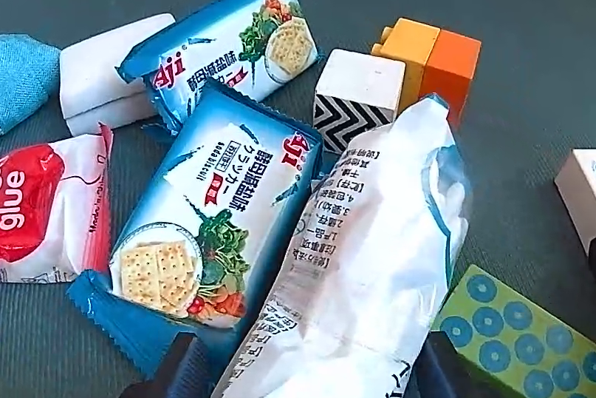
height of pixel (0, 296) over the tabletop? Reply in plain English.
Its height is 0.0 centimeters.

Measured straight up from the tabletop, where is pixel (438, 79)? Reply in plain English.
Its height is 2.5 centimeters.

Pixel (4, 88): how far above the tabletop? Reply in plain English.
It's 2.6 centimeters up.

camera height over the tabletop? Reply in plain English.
The camera is at 13.2 centimeters.

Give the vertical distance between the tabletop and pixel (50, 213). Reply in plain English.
Its height is 2.3 centimeters.

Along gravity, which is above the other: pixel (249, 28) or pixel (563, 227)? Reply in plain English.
Pixel (249, 28) is higher.

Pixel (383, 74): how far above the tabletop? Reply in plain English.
It's 2.9 centimeters up.

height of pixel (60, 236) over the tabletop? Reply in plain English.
Its height is 2.2 centimeters.

